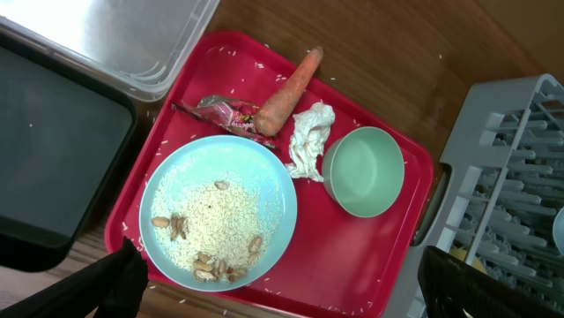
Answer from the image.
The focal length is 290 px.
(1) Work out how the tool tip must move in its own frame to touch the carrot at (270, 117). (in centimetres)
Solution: 1.4 centimetres left, then 3.2 centimetres down, then 25.2 centimetres forward
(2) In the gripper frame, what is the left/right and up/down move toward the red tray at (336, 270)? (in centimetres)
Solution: 7.8 centimetres right, then 25.6 centimetres down
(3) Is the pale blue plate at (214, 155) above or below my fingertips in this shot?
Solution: Above
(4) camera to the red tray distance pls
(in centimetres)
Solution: About 41.7 centimetres
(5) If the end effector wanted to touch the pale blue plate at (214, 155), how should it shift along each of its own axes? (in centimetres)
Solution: 8.1 centimetres left, then 7.3 centimetres down, then 23.8 centimetres forward
